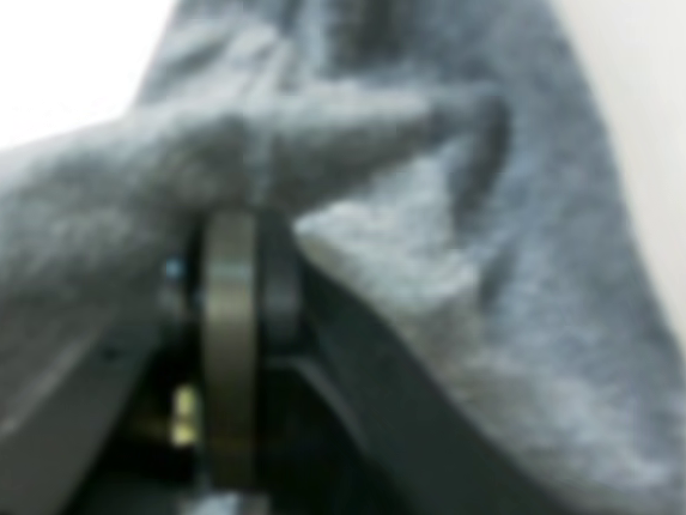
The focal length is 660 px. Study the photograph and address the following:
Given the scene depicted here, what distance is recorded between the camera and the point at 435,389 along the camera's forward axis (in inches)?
3.11

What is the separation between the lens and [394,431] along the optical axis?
0.071 m

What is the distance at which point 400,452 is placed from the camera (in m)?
0.067

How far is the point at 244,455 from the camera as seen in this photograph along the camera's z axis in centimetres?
9.4

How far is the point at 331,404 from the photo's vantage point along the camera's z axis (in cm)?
7.7

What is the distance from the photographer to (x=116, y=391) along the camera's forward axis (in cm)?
7.4
